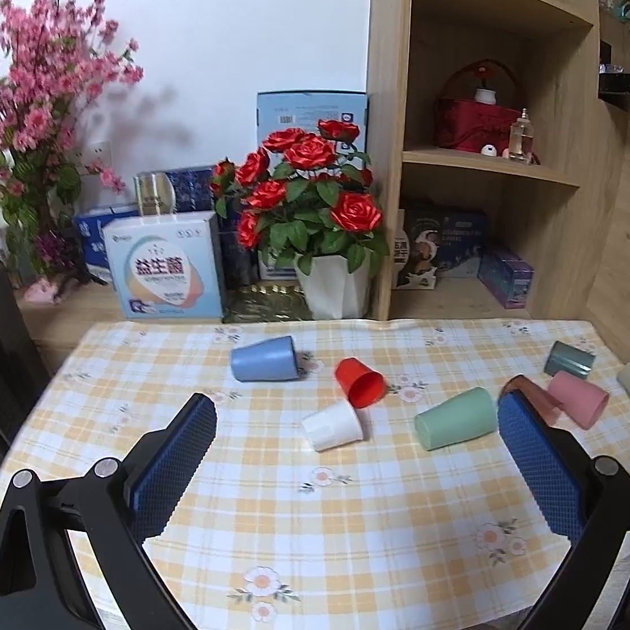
Prompt: A tray lid slides in from the camera's right side. Which is hidden first: the green cup at pixel x=465, y=417 or the red cup at pixel x=364, y=386?
Response: the green cup

Prompt: If the image were mistakenly rotated a full 360 degrees, which side of centre would the green cup at pixel x=465, y=417 land on, left or right?
Response: right

